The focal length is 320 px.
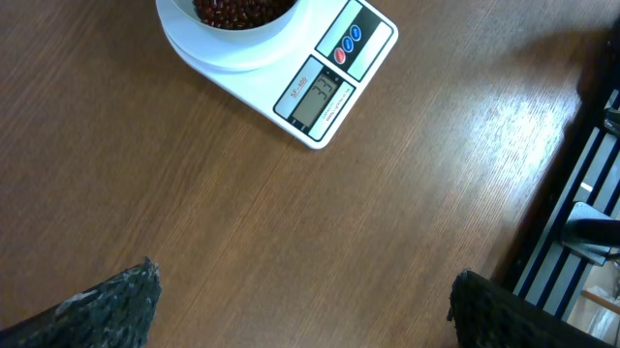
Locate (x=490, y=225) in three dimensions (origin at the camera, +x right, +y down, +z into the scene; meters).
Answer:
(0.188, 0.054, 0.327)

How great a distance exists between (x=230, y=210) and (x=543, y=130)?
0.344 metres

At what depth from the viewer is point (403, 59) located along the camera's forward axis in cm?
33.3

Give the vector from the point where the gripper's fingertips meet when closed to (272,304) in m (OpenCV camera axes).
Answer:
(-0.036, 0.095, 0.213)

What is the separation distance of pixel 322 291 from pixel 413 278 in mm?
93

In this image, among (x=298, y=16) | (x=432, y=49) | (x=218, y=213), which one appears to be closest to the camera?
(x=298, y=16)

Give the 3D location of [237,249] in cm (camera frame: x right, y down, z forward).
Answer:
(-7.2, 7.5, 31.0)

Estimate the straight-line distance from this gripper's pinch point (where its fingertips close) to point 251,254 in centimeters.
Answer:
22.8

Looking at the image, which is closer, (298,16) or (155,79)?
(298,16)

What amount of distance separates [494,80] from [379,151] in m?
0.151

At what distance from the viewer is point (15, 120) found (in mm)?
310

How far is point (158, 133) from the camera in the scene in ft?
1.033

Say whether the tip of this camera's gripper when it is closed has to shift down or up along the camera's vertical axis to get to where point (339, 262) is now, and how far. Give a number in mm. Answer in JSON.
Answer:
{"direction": "down", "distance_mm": 55}

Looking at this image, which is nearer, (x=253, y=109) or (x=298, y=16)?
(x=298, y=16)

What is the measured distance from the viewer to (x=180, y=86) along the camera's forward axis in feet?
1.048

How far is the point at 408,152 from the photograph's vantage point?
12.86 inches

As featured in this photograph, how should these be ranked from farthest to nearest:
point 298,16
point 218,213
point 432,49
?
point 432,49 > point 218,213 > point 298,16

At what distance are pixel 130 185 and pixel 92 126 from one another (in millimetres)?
72

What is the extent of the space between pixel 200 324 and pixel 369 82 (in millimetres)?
297

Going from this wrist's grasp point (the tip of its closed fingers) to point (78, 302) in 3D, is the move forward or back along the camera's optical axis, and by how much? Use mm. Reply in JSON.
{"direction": "back", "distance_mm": 27}

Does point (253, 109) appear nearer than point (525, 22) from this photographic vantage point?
Yes

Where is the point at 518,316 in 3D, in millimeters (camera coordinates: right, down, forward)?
(47, 32, 70)

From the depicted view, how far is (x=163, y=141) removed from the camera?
31.5 cm

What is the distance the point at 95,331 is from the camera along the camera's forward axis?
0.068 m

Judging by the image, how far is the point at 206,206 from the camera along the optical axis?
31.2cm

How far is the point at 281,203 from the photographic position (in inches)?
12.43

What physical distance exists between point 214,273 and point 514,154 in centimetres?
33.5
